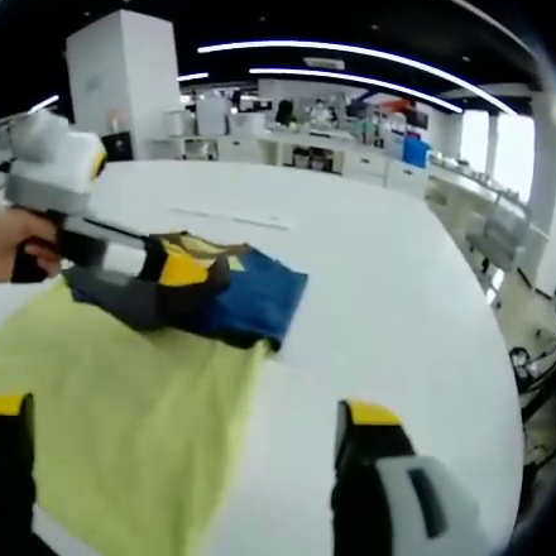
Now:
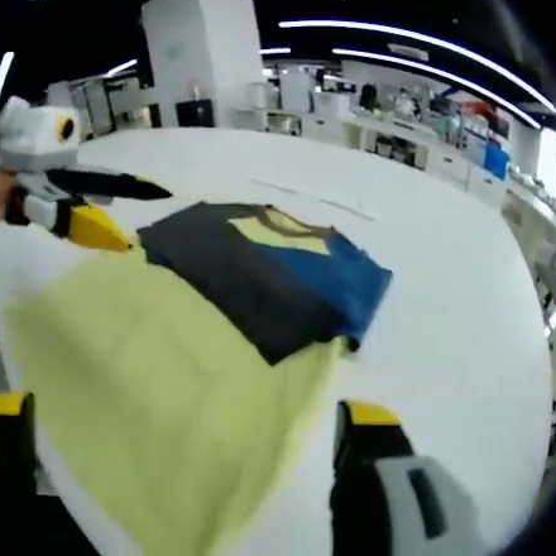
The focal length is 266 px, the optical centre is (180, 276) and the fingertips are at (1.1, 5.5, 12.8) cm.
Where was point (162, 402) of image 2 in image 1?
[107, 427]
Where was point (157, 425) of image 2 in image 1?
[106, 447]
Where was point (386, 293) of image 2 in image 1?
[302, 295]
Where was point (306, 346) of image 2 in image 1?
[230, 355]
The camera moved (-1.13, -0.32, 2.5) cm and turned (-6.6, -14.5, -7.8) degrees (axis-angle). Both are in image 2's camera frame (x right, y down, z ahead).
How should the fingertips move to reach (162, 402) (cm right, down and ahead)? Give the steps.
Match in image 1: (107, 427)
Lens distortion: too large to triangulate
Depth by eye: about 20.4 cm
Right of the camera: about -1.5 cm
Down from the camera: about 10.5 cm
From the fingertips = (right, down, depth) - fingertips = (-1.5, 10.5, 20.4) - (1.1, 5.5, 12.8) = (-2.6, 5.0, 7.6) cm
Would closing now pinch that exact spot? no
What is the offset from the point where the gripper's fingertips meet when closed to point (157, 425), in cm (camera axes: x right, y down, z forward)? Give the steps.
Match in image 1: (106, 447)
Lens distortion: too large to triangulate
Depth by eye: about 18.9 cm
Right of the camera: about -1.9 cm
Down from the camera: about 11.9 cm
From the fingertips = (right, down, depth) - fingertips = (-1.9, 11.9, 18.9) - (1.1, 5.5, 12.8) = (-3.0, 6.4, 6.1) cm
Would closing now pinch that exact spot? no
